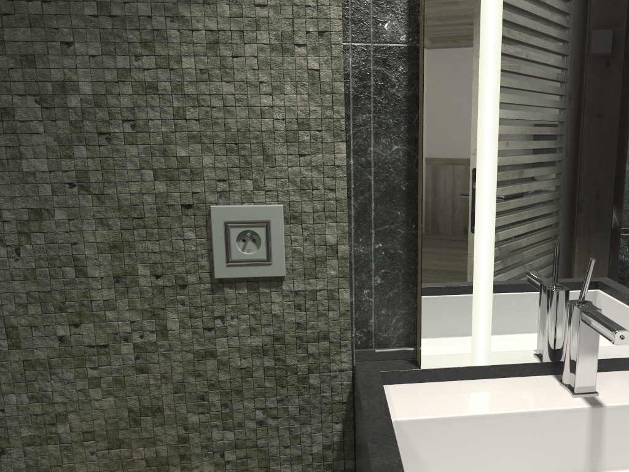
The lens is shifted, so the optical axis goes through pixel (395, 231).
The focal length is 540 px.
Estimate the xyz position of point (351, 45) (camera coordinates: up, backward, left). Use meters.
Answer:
(0.32, -0.92, 0.07)

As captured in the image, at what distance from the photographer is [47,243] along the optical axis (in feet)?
2.98

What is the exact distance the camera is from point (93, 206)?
910mm

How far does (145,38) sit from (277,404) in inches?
26.8

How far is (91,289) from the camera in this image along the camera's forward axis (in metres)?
0.93

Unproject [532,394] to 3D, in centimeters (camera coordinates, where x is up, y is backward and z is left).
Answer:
(-29, -95, -24)

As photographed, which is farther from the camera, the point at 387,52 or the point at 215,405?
the point at 215,405

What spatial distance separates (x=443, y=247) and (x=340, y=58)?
37cm

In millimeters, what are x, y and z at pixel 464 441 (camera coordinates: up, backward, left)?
(-347, -890, -115)

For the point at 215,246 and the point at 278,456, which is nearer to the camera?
the point at 215,246

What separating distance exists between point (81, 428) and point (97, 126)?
54 cm

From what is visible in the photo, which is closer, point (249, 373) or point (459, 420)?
point (459, 420)

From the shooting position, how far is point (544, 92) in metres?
0.93

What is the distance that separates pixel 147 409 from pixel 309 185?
51 cm

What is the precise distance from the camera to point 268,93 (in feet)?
2.99

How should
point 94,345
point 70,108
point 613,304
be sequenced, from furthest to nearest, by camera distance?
1. point 613,304
2. point 94,345
3. point 70,108

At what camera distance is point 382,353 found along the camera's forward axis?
3.36 feet

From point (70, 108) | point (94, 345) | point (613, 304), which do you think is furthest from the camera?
point (613, 304)

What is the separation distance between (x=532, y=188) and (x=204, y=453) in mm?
783

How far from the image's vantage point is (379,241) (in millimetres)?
985

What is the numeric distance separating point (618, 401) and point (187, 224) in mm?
806

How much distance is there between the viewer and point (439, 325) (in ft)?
3.22

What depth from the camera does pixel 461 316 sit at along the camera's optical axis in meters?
0.98
